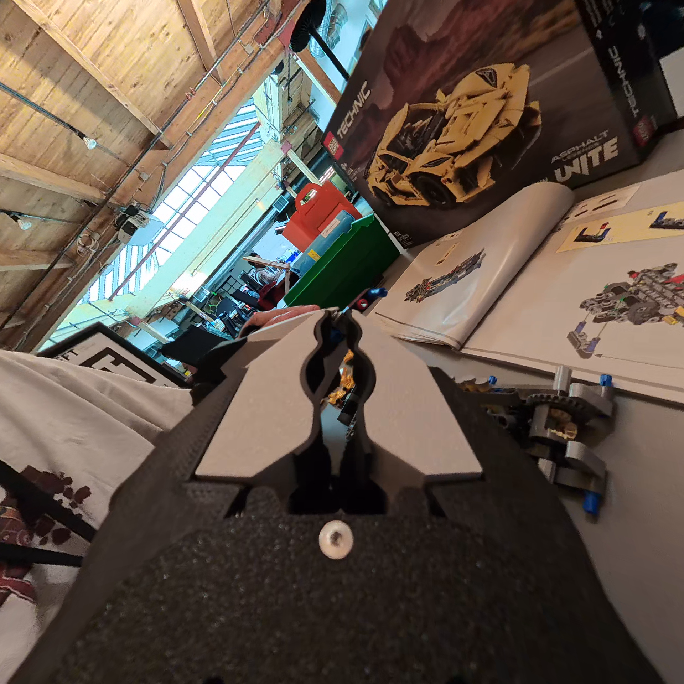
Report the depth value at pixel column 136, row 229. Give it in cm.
413.9
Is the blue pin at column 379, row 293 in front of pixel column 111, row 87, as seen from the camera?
Yes
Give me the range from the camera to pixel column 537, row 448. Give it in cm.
14.9
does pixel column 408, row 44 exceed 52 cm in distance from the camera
No
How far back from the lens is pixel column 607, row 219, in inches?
9.2
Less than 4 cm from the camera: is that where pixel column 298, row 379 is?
No
